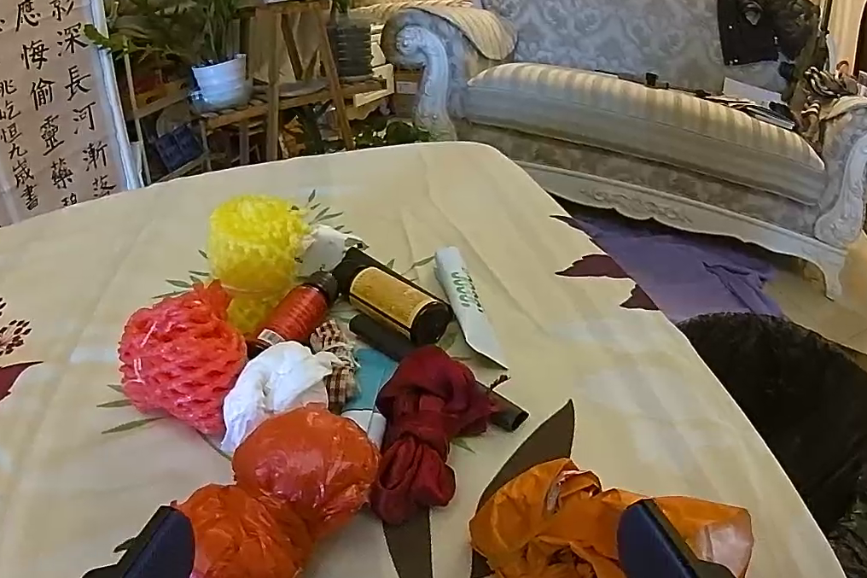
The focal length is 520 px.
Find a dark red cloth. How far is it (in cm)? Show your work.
Position in the image: (432, 403)
Opposite edges: (380, 517), (456, 361)
Apparent span = sqrt((456 - 380)^2 + (517 - 361)^2) = 174 px
Physical span ≈ 6.5 cm
Depth = focal length * physical span / apparent span = 520 * 6.5 / 174 = 19.4 cm
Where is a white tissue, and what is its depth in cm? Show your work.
Position in the image: (285, 376)
Opposite edges: (224, 414), (334, 356)
Apparent span = sqrt((334 - 224)^2 + (414 - 356)^2) = 124 px
Physical span ≈ 4.8 cm
Depth = focal length * physical span / apparent span = 520 * 4.8 / 124 = 20.1 cm
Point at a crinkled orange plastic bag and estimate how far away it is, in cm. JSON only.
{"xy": [309, 464], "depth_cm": 15.4}
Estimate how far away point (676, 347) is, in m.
0.245
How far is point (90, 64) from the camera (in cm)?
88.3
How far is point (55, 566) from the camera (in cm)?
16.0
